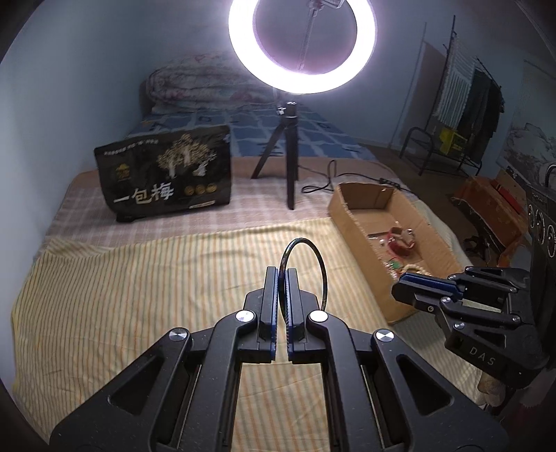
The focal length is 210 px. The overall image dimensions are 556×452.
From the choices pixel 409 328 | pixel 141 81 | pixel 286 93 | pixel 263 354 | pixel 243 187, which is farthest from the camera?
pixel 141 81

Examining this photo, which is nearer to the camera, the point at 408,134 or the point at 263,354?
the point at 263,354

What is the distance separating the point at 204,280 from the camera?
0.891ft

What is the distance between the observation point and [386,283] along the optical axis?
0.823ft

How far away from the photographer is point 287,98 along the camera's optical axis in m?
0.337

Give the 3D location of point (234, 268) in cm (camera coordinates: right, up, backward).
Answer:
(-6.3, -6.9, -29.5)

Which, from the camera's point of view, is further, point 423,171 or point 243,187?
point 423,171

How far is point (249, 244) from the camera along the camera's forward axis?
330 millimetres

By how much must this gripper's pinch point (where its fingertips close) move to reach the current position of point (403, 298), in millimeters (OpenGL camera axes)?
(102, -30, -14)

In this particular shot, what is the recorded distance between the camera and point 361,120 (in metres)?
1.756

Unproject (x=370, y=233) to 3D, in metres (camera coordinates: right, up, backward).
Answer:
(0.177, -0.026, -0.382)

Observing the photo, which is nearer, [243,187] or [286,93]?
[286,93]

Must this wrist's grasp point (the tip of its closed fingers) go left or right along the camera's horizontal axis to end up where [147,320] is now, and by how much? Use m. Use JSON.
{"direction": "left", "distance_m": 0.163}

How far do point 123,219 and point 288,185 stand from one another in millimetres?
329

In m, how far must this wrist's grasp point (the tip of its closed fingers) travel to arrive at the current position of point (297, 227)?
0.239

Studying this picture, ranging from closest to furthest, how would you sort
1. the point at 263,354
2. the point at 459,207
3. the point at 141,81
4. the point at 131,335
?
1. the point at 263,354
2. the point at 131,335
3. the point at 141,81
4. the point at 459,207

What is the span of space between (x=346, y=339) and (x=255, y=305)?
0.045 meters

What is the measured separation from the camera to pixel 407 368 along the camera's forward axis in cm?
4.9

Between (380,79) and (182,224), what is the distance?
6.647 ft

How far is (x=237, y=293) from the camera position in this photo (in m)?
0.267

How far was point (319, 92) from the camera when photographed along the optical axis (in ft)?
1.074

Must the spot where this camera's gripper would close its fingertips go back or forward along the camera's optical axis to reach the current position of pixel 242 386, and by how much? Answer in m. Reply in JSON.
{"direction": "forward", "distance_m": 0.047}

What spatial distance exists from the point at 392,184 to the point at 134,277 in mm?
649

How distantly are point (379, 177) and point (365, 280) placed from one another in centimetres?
41.6

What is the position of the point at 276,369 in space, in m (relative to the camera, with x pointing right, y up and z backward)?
(-0.002, -0.169, -0.198)

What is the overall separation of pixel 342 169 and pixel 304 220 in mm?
286

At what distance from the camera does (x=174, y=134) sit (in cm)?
28.2
